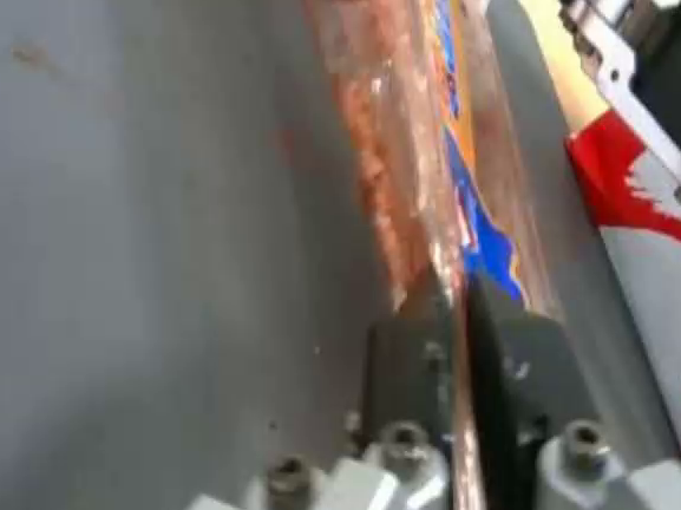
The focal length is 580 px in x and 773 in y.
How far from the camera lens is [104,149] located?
0.419ft

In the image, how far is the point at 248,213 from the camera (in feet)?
0.496

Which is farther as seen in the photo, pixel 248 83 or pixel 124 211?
pixel 248 83

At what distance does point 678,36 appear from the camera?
17.9 cm

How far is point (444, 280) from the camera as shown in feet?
0.429

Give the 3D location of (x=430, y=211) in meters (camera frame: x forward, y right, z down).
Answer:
(0.135, 0.021, -0.008)

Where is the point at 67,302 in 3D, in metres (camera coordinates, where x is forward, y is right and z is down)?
(0.109, -0.049, 0.007)

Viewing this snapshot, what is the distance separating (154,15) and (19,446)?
0.090m

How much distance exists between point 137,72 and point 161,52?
1.1 centimetres

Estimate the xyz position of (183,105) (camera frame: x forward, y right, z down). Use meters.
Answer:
(0.149, -0.038, -0.027)

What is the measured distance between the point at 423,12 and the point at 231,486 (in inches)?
3.63

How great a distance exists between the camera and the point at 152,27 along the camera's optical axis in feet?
0.499

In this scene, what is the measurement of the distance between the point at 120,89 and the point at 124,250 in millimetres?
32

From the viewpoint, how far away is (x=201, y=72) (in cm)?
15.9

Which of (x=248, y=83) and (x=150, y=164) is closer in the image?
(x=150, y=164)

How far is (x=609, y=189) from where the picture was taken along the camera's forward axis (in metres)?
0.424

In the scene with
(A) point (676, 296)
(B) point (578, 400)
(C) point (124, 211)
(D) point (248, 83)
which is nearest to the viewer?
(B) point (578, 400)

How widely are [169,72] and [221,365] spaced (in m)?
0.059

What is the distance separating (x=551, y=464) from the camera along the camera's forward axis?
86 mm

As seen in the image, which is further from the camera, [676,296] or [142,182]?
[676,296]

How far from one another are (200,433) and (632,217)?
0.386 m

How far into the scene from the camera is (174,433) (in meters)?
0.113

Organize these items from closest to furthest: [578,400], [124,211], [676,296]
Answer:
[578,400] → [124,211] → [676,296]
